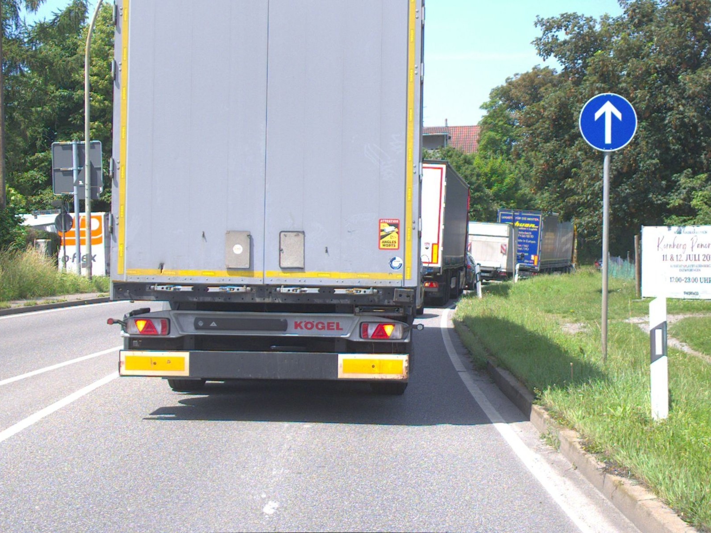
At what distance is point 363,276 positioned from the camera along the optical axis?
12386 mm

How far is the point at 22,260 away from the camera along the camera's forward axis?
3494 centimetres

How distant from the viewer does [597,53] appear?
49646 mm

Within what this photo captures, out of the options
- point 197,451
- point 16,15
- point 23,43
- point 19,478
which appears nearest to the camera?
point 19,478

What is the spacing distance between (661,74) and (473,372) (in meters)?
25.0

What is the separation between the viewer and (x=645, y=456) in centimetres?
943

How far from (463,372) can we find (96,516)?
1033 centimetres

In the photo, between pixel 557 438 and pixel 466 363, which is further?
pixel 466 363

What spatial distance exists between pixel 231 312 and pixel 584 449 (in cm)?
533

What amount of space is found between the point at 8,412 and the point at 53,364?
5031 mm

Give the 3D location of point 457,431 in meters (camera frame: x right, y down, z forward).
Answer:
(0.83, 1.33, 12.45)

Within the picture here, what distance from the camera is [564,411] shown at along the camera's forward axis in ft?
40.6

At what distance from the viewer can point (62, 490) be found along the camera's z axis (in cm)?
917

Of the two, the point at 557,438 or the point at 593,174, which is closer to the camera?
the point at 557,438

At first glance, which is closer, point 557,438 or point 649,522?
point 649,522

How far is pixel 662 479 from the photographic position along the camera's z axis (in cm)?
832

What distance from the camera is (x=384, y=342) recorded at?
12.5m

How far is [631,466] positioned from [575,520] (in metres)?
0.86

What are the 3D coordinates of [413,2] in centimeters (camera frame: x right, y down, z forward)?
(55, -249, 1448)

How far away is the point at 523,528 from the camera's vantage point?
8147mm

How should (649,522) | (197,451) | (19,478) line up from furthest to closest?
(197,451) > (19,478) > (649,522)

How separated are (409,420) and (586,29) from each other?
39.4 m

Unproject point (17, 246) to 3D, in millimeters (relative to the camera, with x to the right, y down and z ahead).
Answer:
(-8622, -496, 38637)
